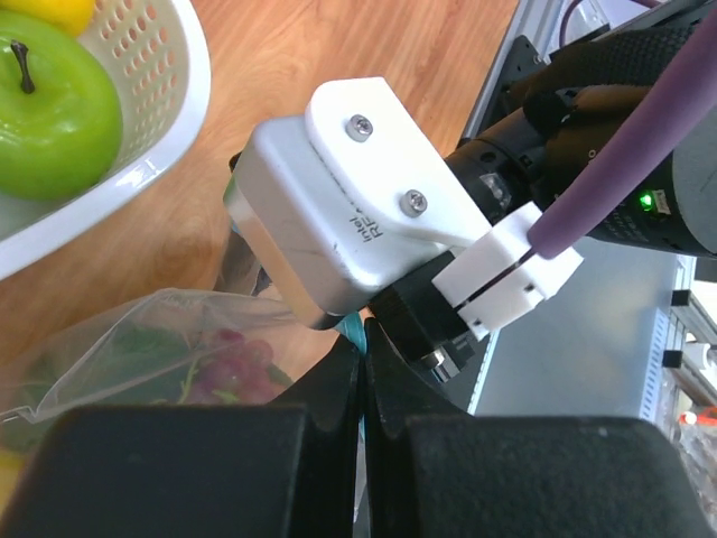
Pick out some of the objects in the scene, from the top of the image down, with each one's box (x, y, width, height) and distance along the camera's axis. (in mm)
- white plastic basket: [0, 0, 211, 280], 230 mm
- green apple: [0, 10, 123, 190], 191 mm
- clear plastic bag: [0, 289, 338, 164], 270 mm

